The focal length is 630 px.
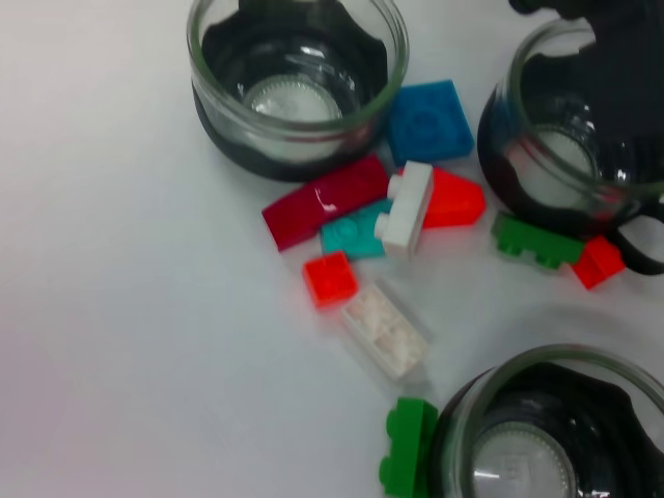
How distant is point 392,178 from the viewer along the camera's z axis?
0.222 meters

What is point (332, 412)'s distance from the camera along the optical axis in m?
0.213

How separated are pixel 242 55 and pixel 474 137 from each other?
0.327 ft

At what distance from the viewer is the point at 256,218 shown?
0.237 meters

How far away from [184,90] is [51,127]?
0.052m

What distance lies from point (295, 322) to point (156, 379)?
5.0 cm

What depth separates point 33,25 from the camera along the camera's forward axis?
254 millimetres

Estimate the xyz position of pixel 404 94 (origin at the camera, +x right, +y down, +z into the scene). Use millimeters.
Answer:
(26, -62, 248)

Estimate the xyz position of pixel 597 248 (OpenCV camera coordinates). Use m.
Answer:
(0.096, -0.002, 0.234)

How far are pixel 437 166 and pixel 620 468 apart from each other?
0.410 feet

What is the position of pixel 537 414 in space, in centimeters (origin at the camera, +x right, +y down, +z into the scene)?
(6.5, 5.3, 20.6)

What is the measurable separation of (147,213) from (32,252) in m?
0.041

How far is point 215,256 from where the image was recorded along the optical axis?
0.754ft

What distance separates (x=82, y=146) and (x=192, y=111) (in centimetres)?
4.3

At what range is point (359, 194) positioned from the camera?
22.5cm

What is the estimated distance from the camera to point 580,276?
0.242 m

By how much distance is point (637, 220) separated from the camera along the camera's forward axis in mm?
255

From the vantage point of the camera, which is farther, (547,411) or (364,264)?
(364,264)

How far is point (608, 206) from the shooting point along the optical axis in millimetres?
212

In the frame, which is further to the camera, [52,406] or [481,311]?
[481,311]

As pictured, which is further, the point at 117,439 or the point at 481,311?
the point at 481,311
